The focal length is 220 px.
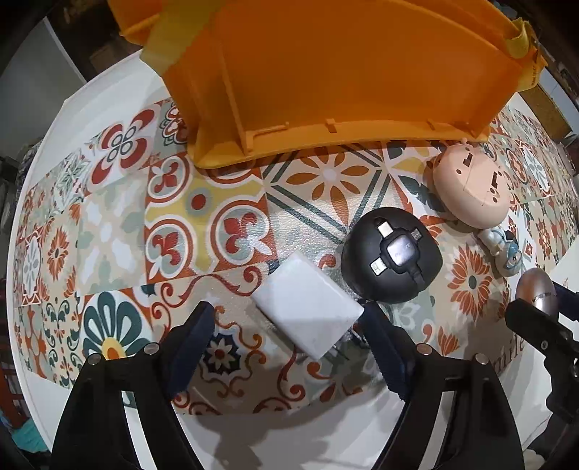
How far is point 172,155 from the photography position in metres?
0.15

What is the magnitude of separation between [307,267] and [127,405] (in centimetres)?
17.4

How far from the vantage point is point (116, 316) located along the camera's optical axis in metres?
0.12

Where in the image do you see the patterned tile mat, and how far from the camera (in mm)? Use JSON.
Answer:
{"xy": [108, 224], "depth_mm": 140}

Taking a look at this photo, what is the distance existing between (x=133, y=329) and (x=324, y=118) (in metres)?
0.20

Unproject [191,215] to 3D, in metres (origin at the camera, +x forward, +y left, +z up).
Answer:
(0.139, 0.064, 0.020)

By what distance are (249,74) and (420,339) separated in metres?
0.18

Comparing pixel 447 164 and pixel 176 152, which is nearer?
pixel 447 164

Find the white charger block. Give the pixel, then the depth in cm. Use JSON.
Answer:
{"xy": [308, 306], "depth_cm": 10.2}

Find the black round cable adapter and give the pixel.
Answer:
[392,255]

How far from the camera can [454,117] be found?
13.2cm

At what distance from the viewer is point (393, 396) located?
10.6 centimetres

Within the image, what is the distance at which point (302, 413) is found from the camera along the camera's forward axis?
0.11 meters

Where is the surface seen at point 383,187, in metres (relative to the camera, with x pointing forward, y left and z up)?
(0.141, -0.067, 0.041)

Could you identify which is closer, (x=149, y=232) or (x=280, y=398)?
(x=280, y=398)

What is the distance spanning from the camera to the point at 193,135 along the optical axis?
0.14 meters

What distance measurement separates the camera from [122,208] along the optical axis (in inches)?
5.65

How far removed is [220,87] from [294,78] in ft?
0.13

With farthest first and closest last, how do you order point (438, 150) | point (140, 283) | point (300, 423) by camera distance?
point (438, 150) → point (140, 283) → point (300, 423)

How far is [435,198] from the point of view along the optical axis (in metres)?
0.14
